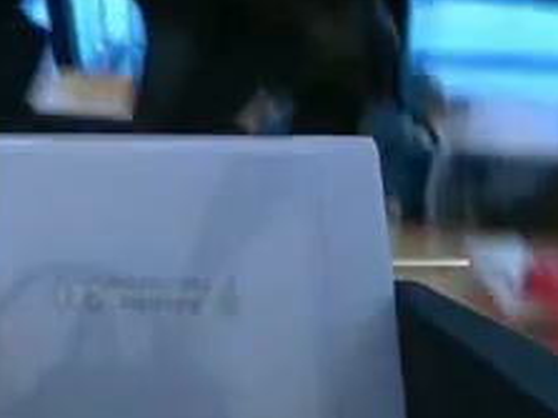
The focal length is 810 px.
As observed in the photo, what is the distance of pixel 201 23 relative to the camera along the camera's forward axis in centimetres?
18.8

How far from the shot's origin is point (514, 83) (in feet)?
2.297

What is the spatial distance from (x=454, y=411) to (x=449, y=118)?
0.593 m

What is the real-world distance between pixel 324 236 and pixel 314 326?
0.46 inches

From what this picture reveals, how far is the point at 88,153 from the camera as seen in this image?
0.340 ft

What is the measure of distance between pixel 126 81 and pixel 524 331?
0.421 m

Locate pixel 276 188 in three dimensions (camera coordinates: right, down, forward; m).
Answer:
(-0.001, -0.003, 0.108)

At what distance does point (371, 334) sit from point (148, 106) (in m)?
0.103

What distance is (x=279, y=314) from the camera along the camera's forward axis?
102 millimetres

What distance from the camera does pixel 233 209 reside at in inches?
4.16

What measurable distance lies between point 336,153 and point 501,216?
491mm

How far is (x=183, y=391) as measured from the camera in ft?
0.318

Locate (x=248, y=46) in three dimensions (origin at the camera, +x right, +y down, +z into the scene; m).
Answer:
(-0.008, -0.041, 0.203)

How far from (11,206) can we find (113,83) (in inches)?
26.95

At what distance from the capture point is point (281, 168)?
0.357 feet

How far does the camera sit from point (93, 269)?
0.099 meters

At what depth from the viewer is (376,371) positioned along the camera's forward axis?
0.103m

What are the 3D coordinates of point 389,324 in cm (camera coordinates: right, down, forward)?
(1.3, 1.4, 10.5)
